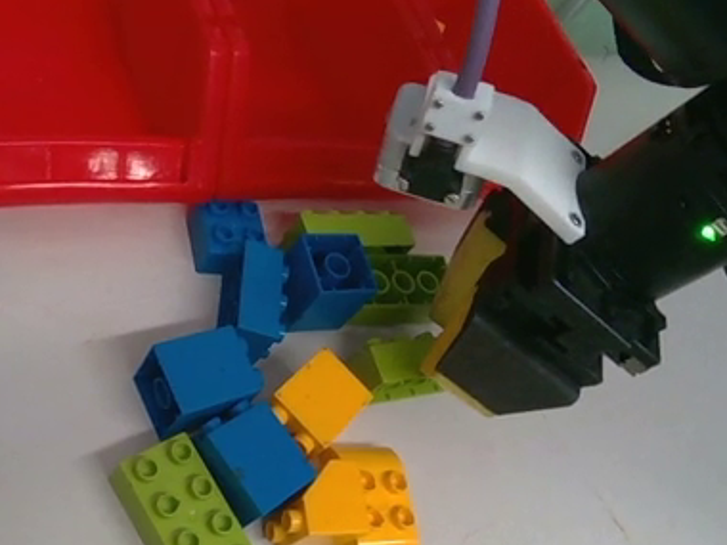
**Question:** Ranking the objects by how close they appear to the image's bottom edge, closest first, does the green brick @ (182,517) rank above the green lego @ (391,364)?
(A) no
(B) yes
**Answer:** (B)

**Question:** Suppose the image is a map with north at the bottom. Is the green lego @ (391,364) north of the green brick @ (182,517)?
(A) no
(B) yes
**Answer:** (A)

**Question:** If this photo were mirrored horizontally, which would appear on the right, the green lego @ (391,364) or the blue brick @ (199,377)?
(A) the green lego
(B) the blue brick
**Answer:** (B)

